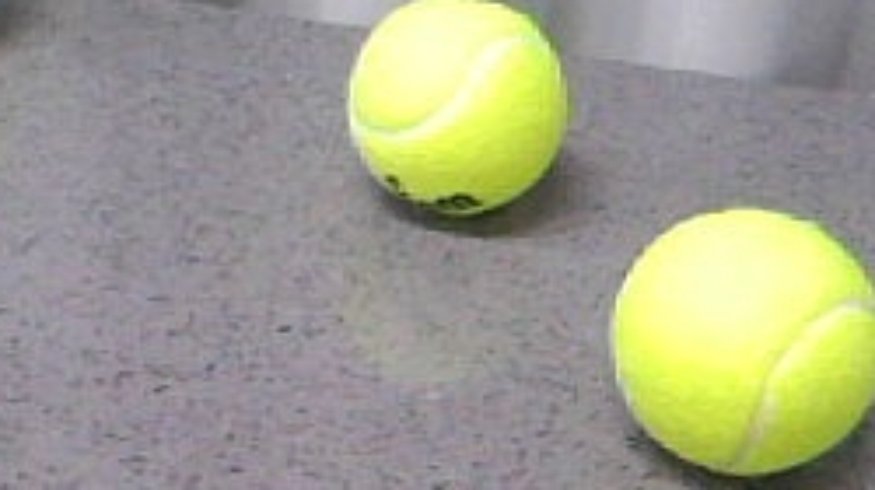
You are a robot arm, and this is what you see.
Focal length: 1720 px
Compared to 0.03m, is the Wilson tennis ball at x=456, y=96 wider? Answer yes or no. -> yes
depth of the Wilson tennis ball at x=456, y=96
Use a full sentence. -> The Wilson tennis ball at x=456, y=96 lies at roughly 19.8in from the camera.
